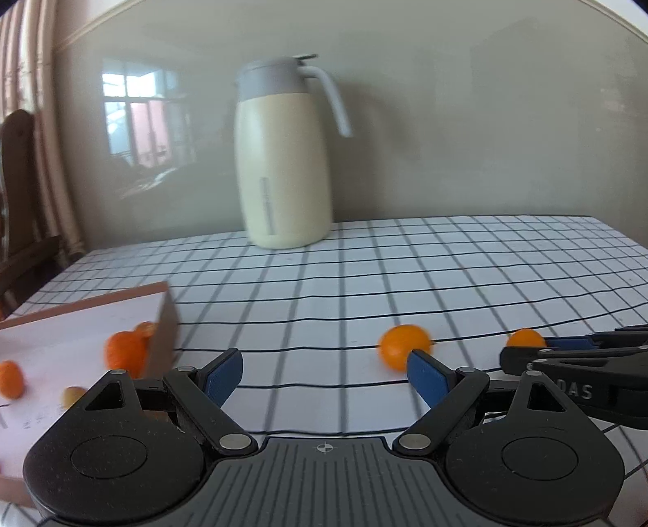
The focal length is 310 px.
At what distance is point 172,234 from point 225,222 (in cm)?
12.6

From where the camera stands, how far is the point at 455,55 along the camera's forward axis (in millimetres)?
412

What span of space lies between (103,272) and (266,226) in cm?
30.7

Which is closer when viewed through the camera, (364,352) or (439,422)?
(439,422)

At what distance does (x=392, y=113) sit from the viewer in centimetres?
46.8

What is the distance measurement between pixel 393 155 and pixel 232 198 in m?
0.298

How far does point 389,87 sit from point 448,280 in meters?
0.346

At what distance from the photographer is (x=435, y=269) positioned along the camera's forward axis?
0.336 m

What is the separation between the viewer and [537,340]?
0.164 m

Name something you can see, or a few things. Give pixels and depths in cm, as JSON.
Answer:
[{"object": "box", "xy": [161, 324], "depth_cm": 21.5}]

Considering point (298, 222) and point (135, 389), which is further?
point (298, 222)

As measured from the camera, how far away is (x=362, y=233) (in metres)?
0.457

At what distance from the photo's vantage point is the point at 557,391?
6.8 cm

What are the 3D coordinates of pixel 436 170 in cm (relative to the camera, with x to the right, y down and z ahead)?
(19.9, -16.6, 50.1)

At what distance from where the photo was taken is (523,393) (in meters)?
0.070

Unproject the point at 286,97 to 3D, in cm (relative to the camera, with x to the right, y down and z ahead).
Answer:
(-4.8, -21.6, 35.4)

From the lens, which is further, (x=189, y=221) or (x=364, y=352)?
(x=189, y=221)
